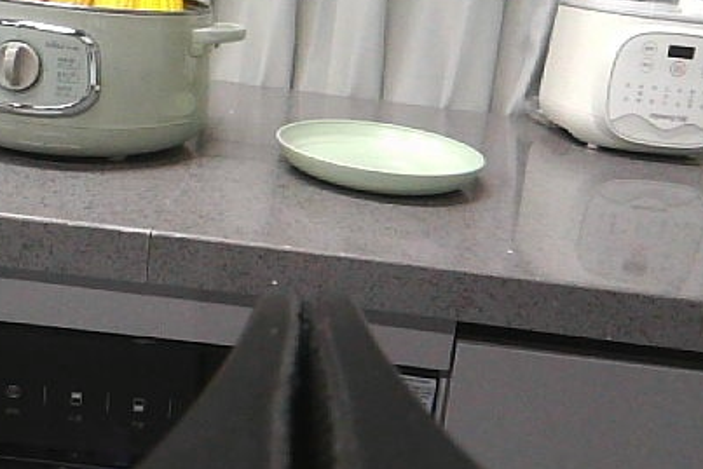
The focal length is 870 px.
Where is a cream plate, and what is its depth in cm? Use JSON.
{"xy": [365, 150], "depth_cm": 87.5}
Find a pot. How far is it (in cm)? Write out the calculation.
Pixel: (42, 77)
Edges: (68, 154), (83, 8)
Span in pixels = sqrt((83 - 68)^2 + (154 - 8)^2) = 147 px
Real span: about 12.1 cm
Distance = focal length * real span / span in pixels = 870 * 12.1 / 147 = 71.6 cm
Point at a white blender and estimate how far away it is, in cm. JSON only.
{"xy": [641, 77], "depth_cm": 100.1}
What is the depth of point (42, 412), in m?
0.66
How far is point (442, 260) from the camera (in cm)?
62.2
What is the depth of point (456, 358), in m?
0.64
